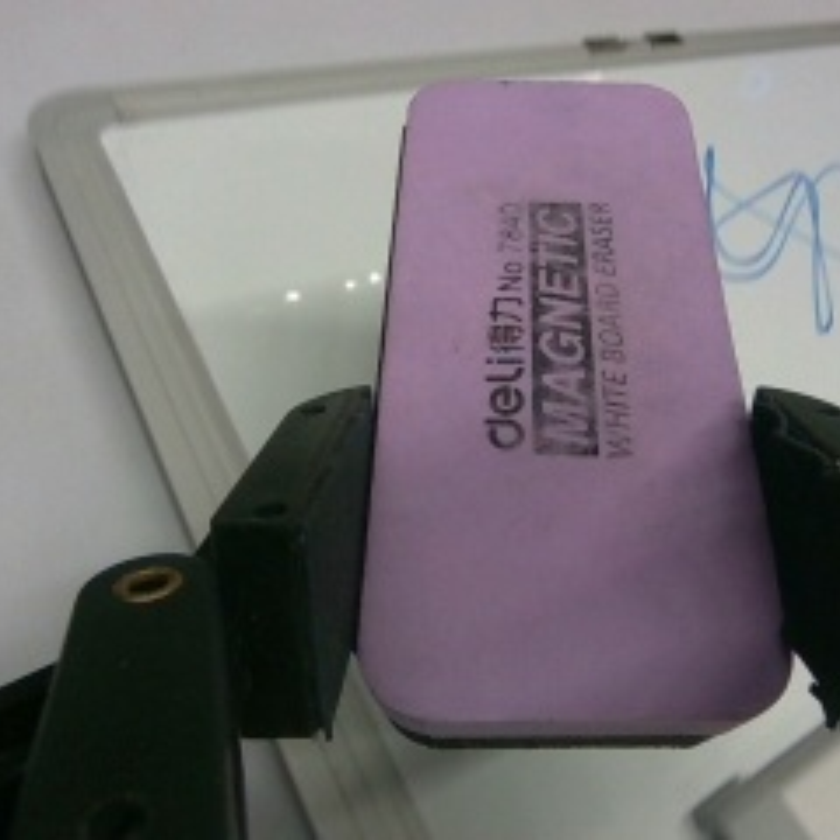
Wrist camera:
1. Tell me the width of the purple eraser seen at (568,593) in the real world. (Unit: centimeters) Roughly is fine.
I'd say 5 cm.
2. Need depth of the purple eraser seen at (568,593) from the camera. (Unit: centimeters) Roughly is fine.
Looks like 9 cm.
